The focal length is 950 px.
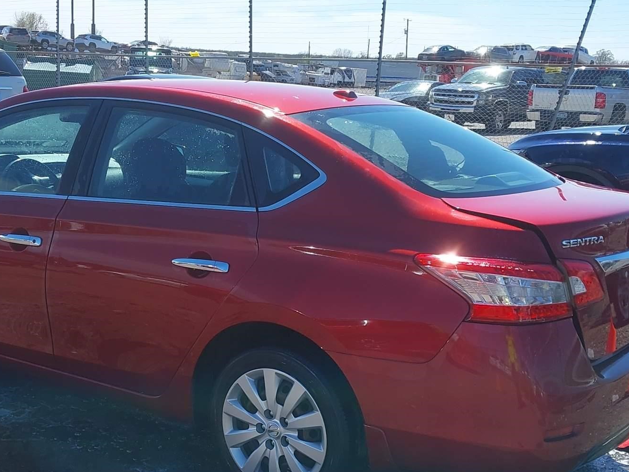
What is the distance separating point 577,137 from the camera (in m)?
8.38

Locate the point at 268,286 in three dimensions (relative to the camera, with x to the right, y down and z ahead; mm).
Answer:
(-174, 190, 3541)

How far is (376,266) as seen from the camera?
3.37 meters

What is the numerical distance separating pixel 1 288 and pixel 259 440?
4.99 feet

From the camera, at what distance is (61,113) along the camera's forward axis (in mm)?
4410

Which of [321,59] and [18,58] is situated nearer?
[321,59]

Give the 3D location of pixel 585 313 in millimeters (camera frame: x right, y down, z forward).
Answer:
(934, 269, 3355)

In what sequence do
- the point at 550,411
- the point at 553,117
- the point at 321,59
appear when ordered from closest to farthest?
1. the point at 550,411
2. the point at 553,117
3. the point at 321,59

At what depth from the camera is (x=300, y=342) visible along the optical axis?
3.58 meters

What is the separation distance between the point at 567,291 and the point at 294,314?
0.95m

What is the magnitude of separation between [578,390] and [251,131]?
1592 millimetres

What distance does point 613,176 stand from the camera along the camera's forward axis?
796 centimetres

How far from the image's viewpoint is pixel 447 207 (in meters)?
3.46

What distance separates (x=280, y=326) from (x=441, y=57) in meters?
40.6

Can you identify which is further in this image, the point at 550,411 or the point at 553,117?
the point at 553,117

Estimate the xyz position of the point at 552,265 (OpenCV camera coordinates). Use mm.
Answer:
(797, 102, 3267)

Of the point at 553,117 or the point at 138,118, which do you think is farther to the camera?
the point at 553,117

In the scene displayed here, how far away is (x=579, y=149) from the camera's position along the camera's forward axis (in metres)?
8.21

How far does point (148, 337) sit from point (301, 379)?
76 centimetres

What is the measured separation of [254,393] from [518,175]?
1.50m

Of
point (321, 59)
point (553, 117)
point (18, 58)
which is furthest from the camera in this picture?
point (18, 58)

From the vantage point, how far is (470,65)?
20992 millimetres

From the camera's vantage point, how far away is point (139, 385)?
4.00 meters
